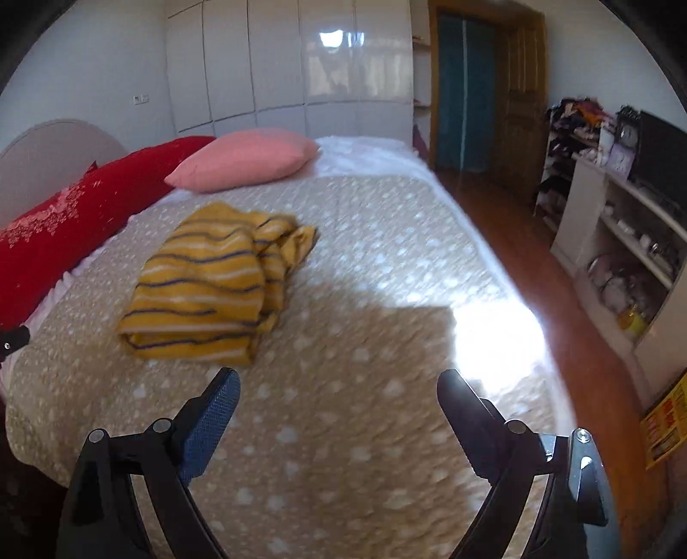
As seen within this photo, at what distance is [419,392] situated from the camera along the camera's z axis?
201mm

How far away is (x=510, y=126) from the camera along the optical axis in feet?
6.049

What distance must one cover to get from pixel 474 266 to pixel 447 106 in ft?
9.223

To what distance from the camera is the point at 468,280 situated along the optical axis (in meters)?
0.300

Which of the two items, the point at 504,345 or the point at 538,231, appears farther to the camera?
the point at 538,231

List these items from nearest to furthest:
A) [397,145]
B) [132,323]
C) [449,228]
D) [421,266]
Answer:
[132,323], [421,266], [449,228], [397,145]

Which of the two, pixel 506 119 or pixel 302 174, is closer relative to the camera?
pixel 302 174

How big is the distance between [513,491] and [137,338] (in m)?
0.323

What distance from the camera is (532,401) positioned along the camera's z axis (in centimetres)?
17.5

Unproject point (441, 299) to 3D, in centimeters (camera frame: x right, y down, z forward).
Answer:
(11.3, 0.4, 27.7)

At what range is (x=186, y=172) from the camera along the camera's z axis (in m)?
0.574

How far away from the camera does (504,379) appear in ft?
0.644

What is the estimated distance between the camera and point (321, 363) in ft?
0.752

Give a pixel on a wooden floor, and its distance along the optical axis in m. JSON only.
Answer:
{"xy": [554, 293], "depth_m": 1.061}

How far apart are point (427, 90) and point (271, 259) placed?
2.550 m

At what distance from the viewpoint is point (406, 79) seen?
144.5 centimetres

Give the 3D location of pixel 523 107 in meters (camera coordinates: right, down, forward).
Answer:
(1.745, -1.787, 1.532)

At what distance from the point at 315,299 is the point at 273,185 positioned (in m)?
0.455
